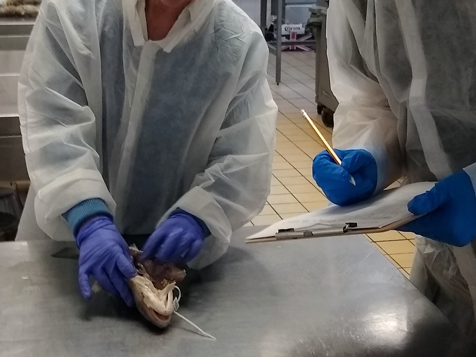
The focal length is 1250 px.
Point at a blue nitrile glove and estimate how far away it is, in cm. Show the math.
Pixel: (103, 258)
Edge pixels: (91, 218), (130, 306)
Size in pixels = √((130 - 91)² + (306 - 218)²) = 96 px
Actual size ≈ 14.7 cm
Distance = focal length × actual size / size in pixels = 1250 × 14.7 / 96 = 191.4 cm
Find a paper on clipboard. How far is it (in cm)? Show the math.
Pixel: (348, 216)
Edge pixels: (246, 239), (433, 184)
Size in pixels = √((433 - 246)² + (239 - 184)²) = 195 px
Actual size ≈ 27.5 cm
Distance = focal length × actual size / size in pixels = 1250 × 27.5 / 195 = 176.3 cm
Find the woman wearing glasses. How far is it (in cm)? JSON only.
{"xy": [151, 86], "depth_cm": 210.4}
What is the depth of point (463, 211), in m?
1.745
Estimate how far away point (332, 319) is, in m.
1.927
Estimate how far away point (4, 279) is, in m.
2.010
